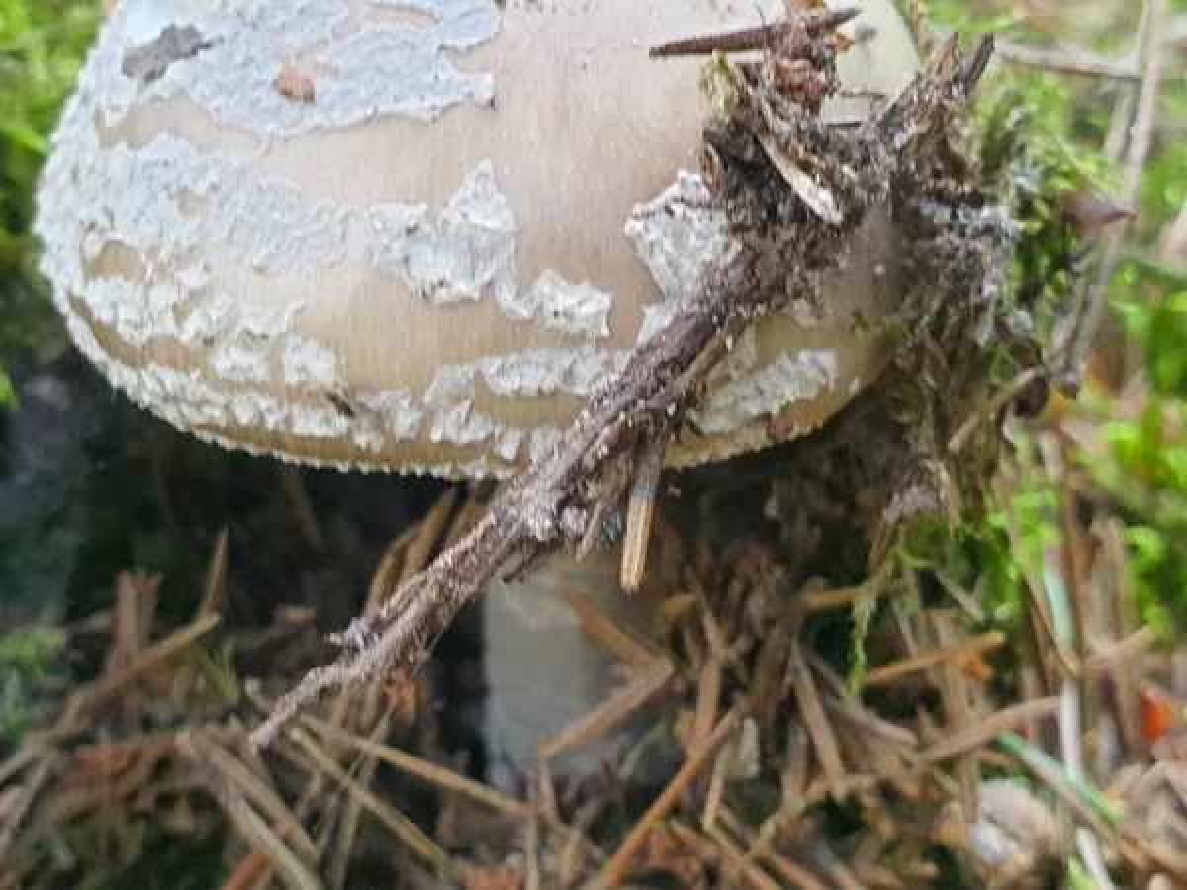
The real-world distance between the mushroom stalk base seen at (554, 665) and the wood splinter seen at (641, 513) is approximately 5.9 cm.
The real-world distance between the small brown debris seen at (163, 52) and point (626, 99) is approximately 4.0 cm.
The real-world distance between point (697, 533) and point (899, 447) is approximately 2.5 cm.
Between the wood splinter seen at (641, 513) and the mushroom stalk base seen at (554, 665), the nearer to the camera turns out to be the wood splinter.
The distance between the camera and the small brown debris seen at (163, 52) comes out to 14.4 cm.
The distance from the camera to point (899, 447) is 15.9 cm.
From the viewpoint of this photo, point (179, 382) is 13.9 cm away.
